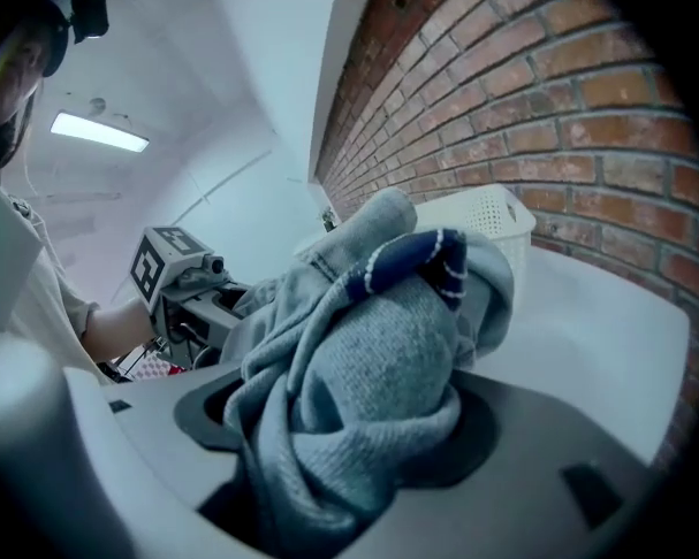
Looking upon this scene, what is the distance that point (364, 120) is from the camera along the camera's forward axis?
1.975ft

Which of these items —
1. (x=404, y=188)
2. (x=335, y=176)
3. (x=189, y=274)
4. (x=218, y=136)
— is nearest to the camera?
(x=189, y=274)

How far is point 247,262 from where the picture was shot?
242.7 cm

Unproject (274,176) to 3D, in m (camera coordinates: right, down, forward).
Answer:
(-1.055, -1.492, 2.140)

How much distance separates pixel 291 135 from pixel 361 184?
918 millimetres

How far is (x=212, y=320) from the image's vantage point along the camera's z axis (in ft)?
0.38

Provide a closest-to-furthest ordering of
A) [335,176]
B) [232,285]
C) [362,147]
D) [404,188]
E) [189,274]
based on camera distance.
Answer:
[189,274]
[232,285]
[404,188]
[362,147]
[335,176]

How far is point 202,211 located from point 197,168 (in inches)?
26.40

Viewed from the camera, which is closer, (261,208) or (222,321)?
(222,321)

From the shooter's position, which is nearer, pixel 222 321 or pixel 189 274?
pixel 222 321

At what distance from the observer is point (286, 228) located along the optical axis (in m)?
2.42

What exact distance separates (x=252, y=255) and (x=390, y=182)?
2367 mm

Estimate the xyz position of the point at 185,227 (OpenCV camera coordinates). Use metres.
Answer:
(-2.527, -0.825, 1.979)

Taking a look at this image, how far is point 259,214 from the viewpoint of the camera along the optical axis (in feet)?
7.41

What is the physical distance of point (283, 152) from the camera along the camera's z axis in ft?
6.73

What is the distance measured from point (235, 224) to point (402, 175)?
249.4cm

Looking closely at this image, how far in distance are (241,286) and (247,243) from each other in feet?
8.60

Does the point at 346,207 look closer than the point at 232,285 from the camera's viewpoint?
No

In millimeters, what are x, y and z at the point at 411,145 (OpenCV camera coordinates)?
(222, -460, 499)

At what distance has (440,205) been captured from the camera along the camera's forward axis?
0.37 m

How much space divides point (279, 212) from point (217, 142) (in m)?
1.49

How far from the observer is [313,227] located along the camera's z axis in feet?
8.29

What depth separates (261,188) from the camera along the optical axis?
2145 millimetres
